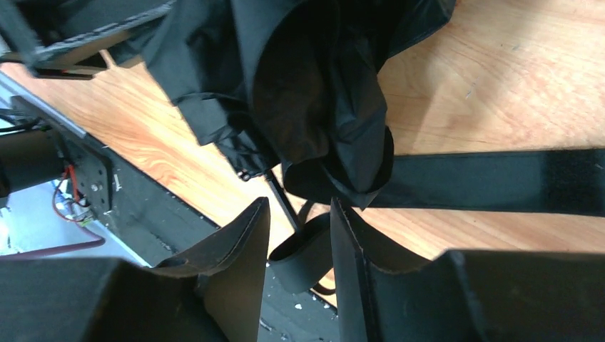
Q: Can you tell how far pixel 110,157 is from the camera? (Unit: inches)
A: 12.9 in.
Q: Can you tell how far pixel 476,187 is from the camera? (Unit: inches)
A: 6.0 in.
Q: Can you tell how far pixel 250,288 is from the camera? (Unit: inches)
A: 3.7 in.
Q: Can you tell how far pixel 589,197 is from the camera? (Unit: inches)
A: 5.1 in.
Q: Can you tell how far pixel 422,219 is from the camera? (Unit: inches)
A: 6.8 in.
